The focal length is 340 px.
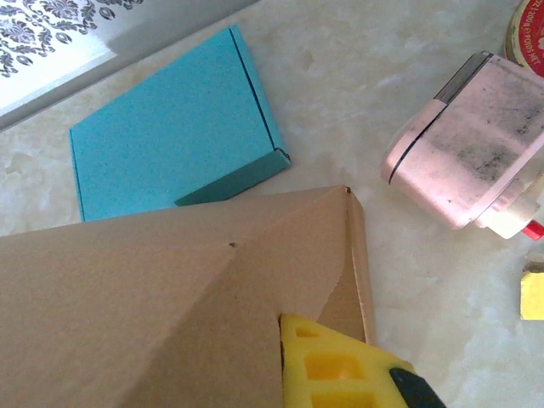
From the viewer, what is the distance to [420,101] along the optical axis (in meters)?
0.246

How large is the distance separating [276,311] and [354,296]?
4.38 inches

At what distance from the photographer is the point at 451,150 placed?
179mm

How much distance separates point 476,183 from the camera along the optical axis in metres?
0.172

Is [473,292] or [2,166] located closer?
[473,292]

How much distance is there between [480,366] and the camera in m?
0.202

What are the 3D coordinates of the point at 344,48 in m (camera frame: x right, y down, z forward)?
(0.060, -0.132, 0.277)

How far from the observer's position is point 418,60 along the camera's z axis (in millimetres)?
253

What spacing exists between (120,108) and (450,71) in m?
0.283

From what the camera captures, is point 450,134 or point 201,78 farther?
point 201,78

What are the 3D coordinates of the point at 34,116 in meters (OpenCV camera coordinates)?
(-0.296, -0.113, 0.412)

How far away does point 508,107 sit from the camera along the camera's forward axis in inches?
6.83

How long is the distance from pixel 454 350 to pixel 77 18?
435 millimetres

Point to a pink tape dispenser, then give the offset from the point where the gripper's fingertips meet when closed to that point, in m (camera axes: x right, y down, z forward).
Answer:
(467, 154), offset (0.103, -0.064, 0.083)

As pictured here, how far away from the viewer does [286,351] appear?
71 millimetres

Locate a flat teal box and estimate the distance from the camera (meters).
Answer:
(170,127), 0.287 meters

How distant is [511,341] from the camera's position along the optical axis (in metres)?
0.199

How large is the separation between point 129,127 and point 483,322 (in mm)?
315

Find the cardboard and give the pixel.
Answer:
(154, 297)

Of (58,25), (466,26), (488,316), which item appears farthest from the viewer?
(58,25)
